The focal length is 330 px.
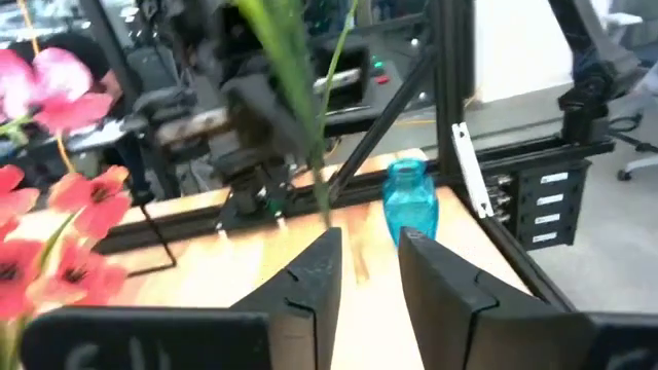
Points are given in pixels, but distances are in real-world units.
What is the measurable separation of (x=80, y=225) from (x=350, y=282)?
0.341 metres

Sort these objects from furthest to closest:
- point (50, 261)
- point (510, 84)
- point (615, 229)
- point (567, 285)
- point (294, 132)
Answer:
point (510, 84) > point (615, 229) > point (567, 285) > point (294, 132) > point (50, 261)

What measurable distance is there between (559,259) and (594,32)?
1.205 metres

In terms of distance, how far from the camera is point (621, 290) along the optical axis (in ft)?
4.040

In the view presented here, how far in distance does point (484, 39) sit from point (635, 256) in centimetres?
231.1

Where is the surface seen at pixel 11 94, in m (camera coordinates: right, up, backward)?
(-0.114, 0.034, -0.117)

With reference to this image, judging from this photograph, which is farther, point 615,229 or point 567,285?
point 615,229

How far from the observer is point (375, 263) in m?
0.460

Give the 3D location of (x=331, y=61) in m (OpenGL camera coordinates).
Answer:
(0.000, 0.105, -0.275)

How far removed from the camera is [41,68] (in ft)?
0.376

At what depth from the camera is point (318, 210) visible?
1.948 feet

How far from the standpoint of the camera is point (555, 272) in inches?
53.25

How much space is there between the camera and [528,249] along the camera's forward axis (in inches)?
25.19

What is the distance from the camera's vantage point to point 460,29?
1.564ft

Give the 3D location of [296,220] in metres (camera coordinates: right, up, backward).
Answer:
(-0.063, -0.057, -0.592)

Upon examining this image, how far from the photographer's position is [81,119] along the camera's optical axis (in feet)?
0.406

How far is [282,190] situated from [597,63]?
550mm

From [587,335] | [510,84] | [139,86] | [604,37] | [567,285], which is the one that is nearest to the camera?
[587,335]

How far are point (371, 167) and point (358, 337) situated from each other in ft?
1.279

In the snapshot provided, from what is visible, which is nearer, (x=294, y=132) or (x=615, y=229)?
(x=294, y=132)

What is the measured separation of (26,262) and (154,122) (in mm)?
112

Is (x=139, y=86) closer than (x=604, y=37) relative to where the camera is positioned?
No

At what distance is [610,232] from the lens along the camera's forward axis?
1.502 m
